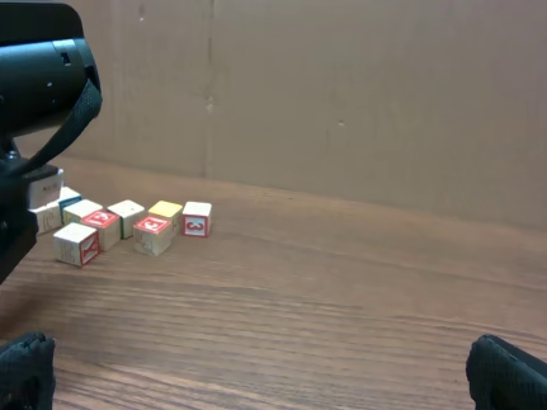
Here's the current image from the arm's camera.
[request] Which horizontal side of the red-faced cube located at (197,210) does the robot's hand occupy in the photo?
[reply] right
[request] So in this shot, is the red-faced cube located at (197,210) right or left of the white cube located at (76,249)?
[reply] right
